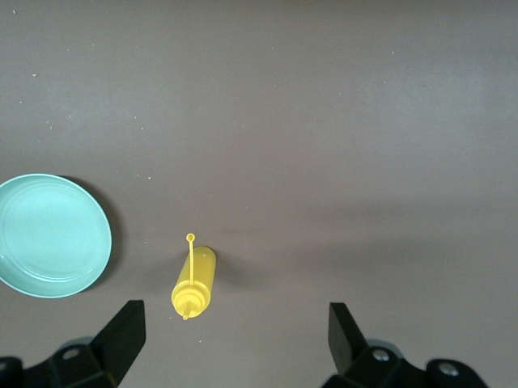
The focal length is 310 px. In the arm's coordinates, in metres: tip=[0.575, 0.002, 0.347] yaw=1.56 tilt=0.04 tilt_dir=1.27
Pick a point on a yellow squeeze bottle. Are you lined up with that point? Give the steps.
Yellow squeeze bottle: pixel (191, 291)
Spot straight below the gripper: (244, 205)
Offset right in the image ~ -0.063 m
Offset up in the image ~ -0.081 m
Image right, in the arm's axes = (cos(yaw), sin(yaw)) = (cos(1.56), sin(1.56)) = (0.011, 1.000)
Image up, in the arm's axes = (-sin(yaw), cos(yaw)) = (-1.000, 0.011)
Move = offset right * image right + offset up * image up = -0.063 * (0.011, 1.000) + (-0.081) * (-1.000, 0.011) = (0.080, -0.064) m
New position = tip + move = (0.575, 0.002) + (0.080, -0.064) = (0.655, -0.062) m
Length of the move = sqrt(0.080**2 + (-0.064)**2) = 0.102 m
Lined up (within 0.02 m)? 0.102 >= 0.02, so no
